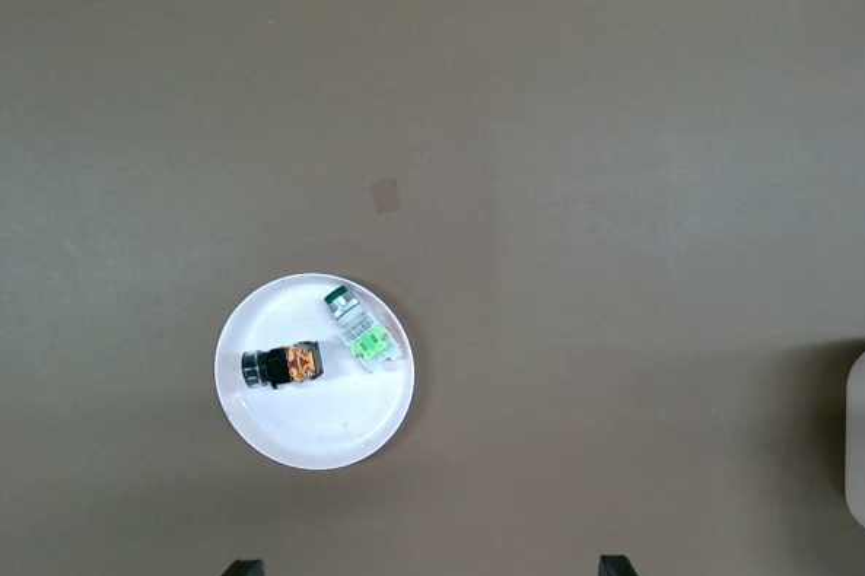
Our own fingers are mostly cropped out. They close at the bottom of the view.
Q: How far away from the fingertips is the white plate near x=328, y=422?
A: 0.405 m.
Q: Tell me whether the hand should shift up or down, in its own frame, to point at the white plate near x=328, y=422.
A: Down.
